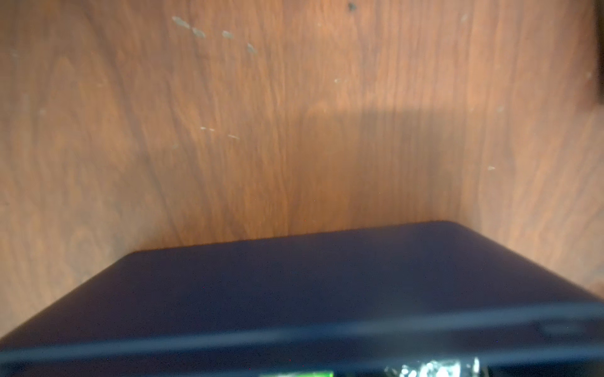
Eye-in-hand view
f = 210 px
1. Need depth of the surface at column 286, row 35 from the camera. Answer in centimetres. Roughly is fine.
8 cm.
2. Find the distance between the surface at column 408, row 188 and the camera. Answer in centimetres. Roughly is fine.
9 cm.
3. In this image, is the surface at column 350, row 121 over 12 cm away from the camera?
No.
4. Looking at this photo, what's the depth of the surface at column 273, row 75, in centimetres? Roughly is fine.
8 cm.
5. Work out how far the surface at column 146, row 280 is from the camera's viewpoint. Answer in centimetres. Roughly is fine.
8 cm.
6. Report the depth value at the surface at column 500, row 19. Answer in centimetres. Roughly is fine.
8 cm.
